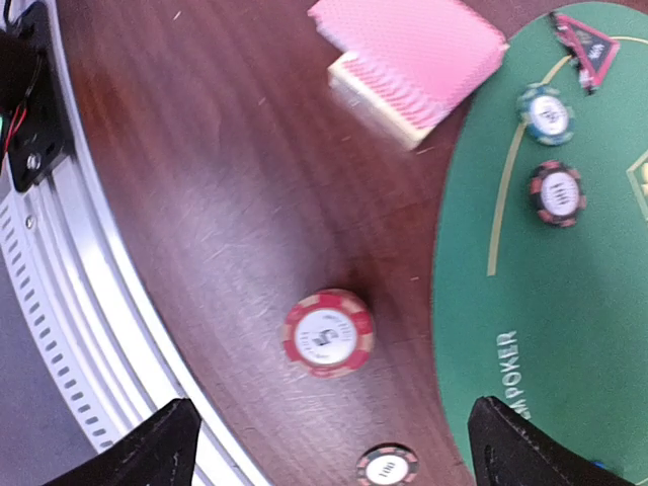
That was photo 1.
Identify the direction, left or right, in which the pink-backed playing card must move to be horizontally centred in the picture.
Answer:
left
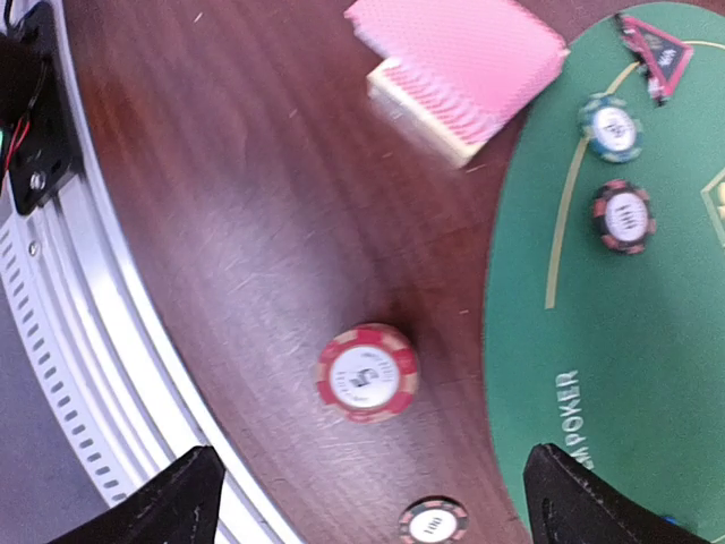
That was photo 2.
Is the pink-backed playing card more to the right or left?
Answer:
right
